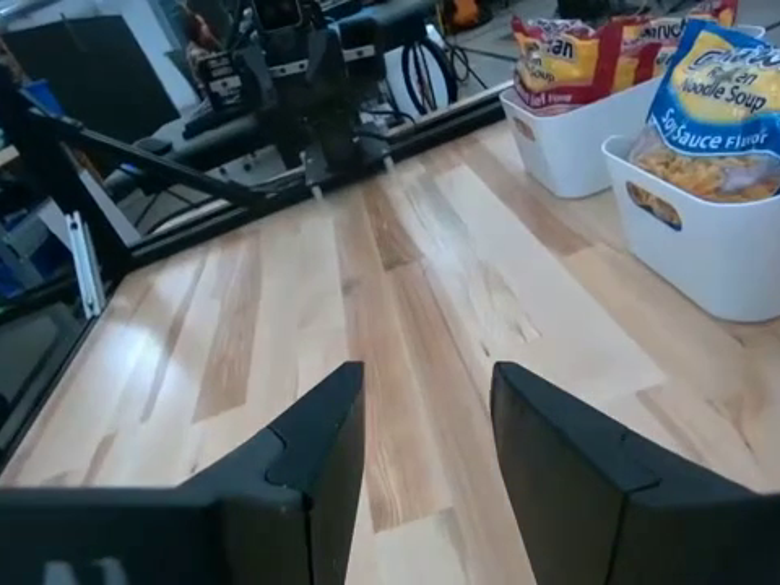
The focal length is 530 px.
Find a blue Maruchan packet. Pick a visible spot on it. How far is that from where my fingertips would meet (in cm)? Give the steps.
Where the fingertips would meet: at (432, 385), depth ≈ 10.9 cm
Blue Maruchan packet: at (758, 104), depth ≈ 25.0 cm
Ahead = object depth − fingertip depth = 25.0 − 10.9 = 14.1 cm
Right of the fingertips ≈ 17.1 cm
Down from the fingertips ≈ -11.1 cm
Distance = √(ahead² + right² + down²) = √(14.1² + 17.1² + (-11.1)²) = 24.8 cm
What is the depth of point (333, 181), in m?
0.673
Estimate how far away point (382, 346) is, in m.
0.382
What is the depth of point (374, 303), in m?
0.433
